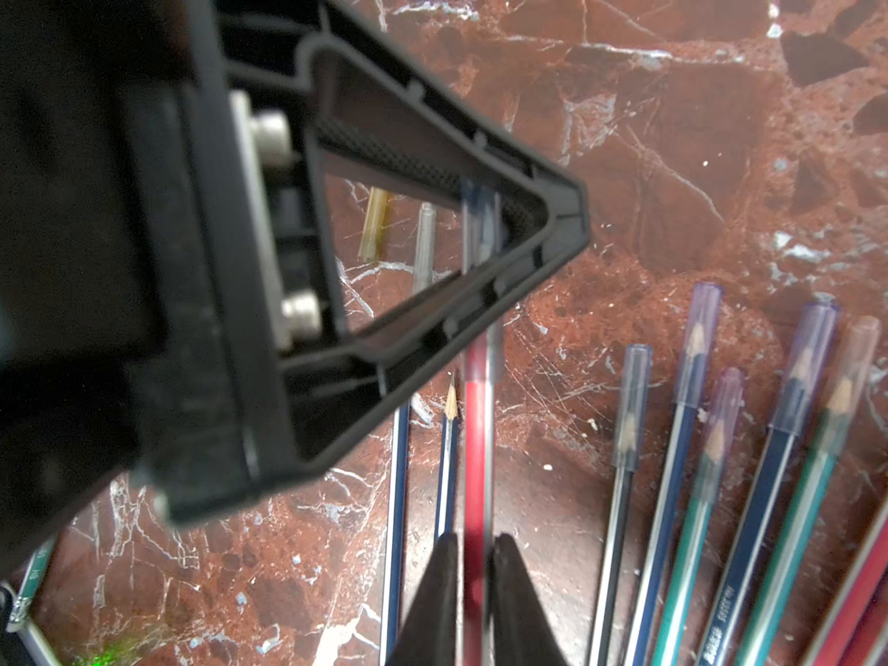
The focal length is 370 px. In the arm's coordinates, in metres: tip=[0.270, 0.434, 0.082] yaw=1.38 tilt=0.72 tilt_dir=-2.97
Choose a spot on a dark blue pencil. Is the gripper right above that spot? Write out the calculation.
Dark blue pencil: at (807, 357)
Where the gripper would land: (474, 549)
Gap right in the image ≈ 0.104 m
Gap up in the image ≈ 0.051 m
Image right, in the arm's axes = (cos(yaw), sin(yaw)) = (cos(1.38), sin(1.38)) = (0.190, 0.982)
Image up, in the arm's axes = (-sin(yaw), cos(yaw)) = (-0.982, 0.190)
Move = gap right × image right + gap up × image up = 0.104 × (0.190, 0.982) + 0.051 × (-0.982, 0.190) = (-0.030, 0.112) m
Goal = tip + move = (0.270, 0.434) + (-0.030, 0.112) = (0.240, 0.546) m
Length of the move = √((-0.030)² + 0.112²) = 0.116 m
Lined up (within 0.02 m)? 0.116 ≥ 0.02, so no
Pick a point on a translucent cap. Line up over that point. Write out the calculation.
Translucent cap: at (636, 354)
Where the gripper would land: (474, 549)
Gap right in the image ≈ 0.049 m
Gap up in the image ≈ 0.054 m
Image right, in the arm's axes = (cos(yaw), sin(yaw)) = (cos(1.38), sin(1.38)) = (0.190, 0.982)
Image up, in the arm's axes = (-sin(yaw), cos(yaw)) = (-0.982, 0.190)
Move = gap right × image right + gap up × image up = 0.049 × (0.190, 0.982) + 0.054 × (-0.982, 0.190) = (-0.044, 0.058) m
Goal = tip + move = (0.270, 0.434) + (-0.044, 0.058) = (0.226, 0.492) m
Length of the move = √((-0.044)² + 0.058²) = 0.073 m
Already lined up (within 0.02 m)? 0.073 ≥ 0.02, so no
